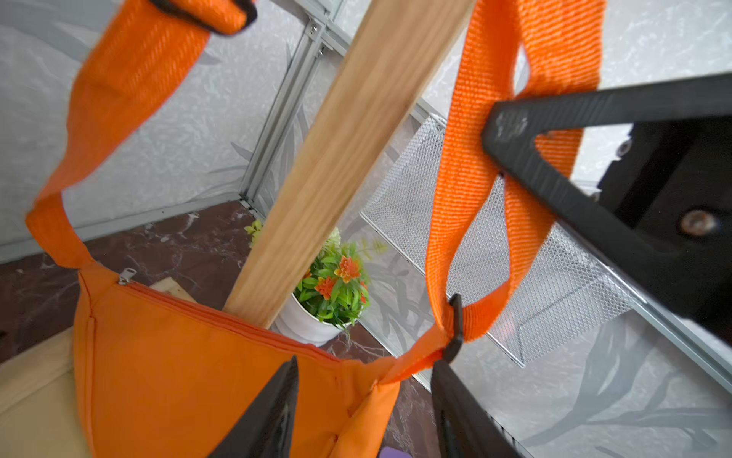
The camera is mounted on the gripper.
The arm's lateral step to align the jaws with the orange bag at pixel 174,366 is 16.9 cm left.
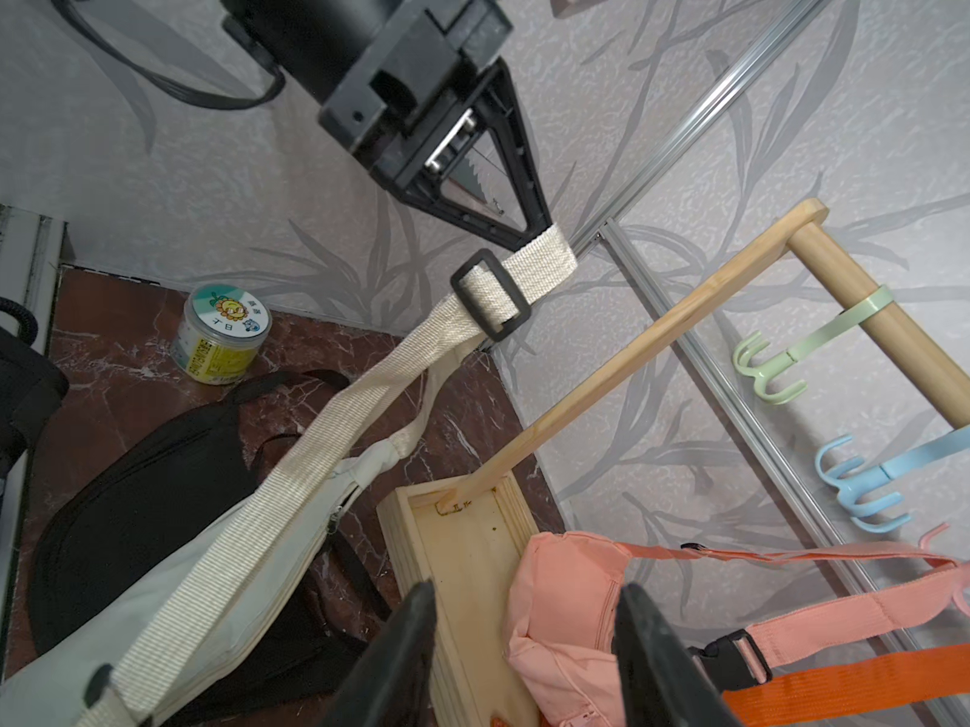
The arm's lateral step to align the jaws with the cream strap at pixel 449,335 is 3.7 cm left.
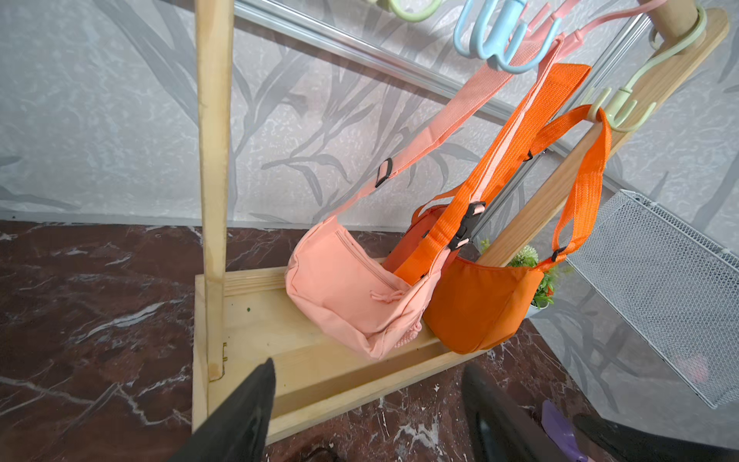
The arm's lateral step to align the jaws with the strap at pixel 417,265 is 8.6 cm right.
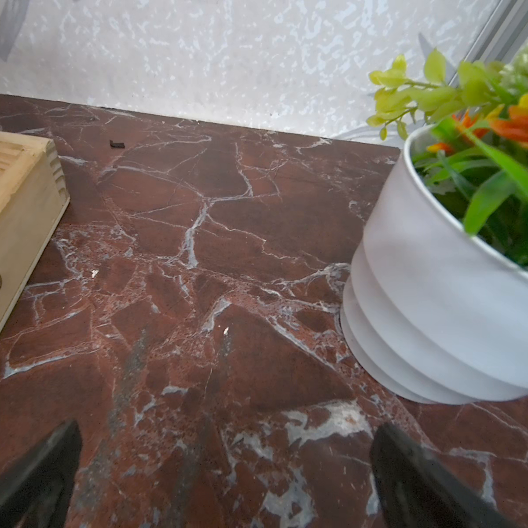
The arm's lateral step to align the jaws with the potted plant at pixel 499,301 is 9.7 cm right.
